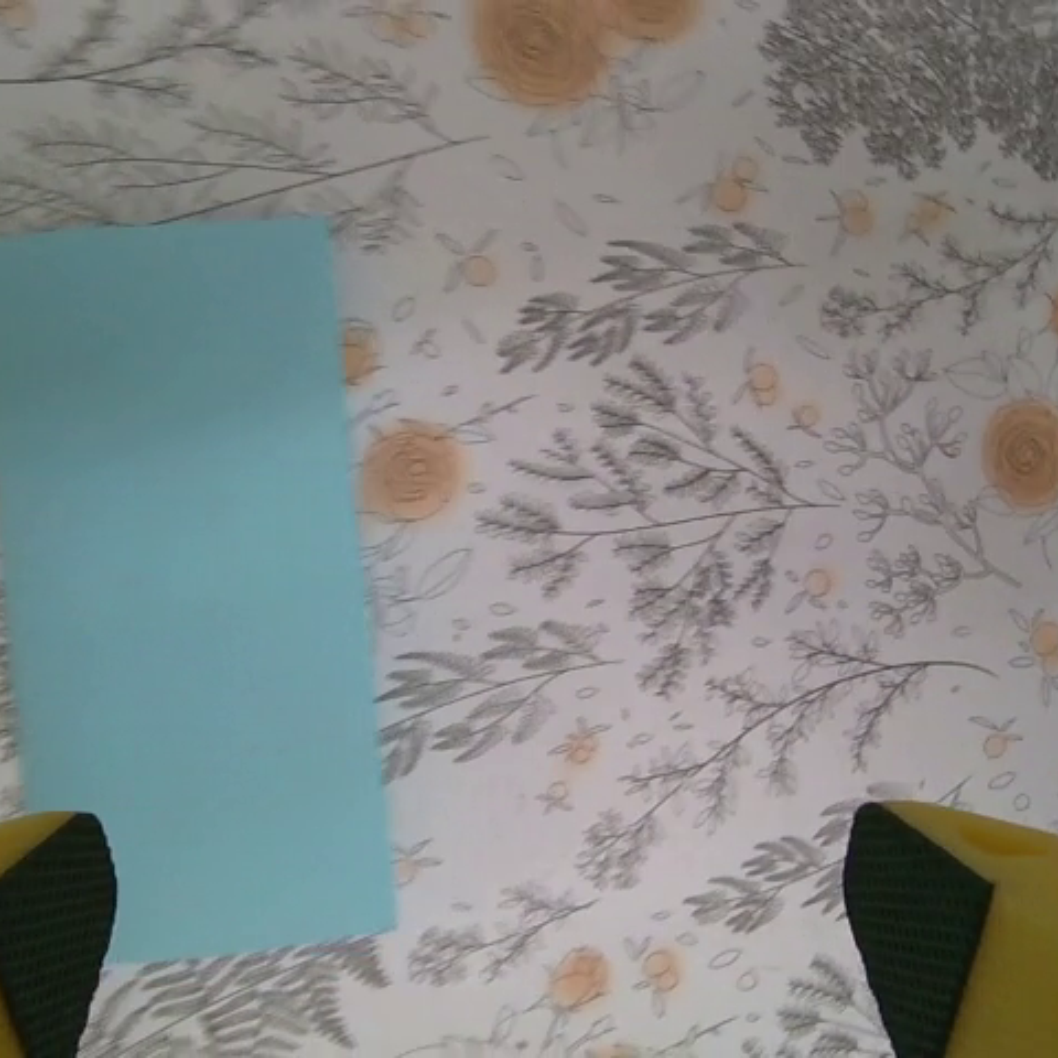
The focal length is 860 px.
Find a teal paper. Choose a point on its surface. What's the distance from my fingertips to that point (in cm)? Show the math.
Where the fingertips would meet: at (475, 844), depth ≈ 9.4 cm
Teal paper: at (166, 386), depth ≈ 23.8 cm
Forward = object depth - fingertip depth = 23.8 - 9.4 = 14.4 cm
Right of the fingertips ≈ -8.3 cm
Down from the fingertips ≈ -7.4 cm
Distance = √(forward² + right² + down²) = √(14.4² + (-8.3)² + (-7.4)²) = 18.2 cm
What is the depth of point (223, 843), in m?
0.238
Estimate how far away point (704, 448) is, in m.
0.274
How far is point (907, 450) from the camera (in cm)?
29.0
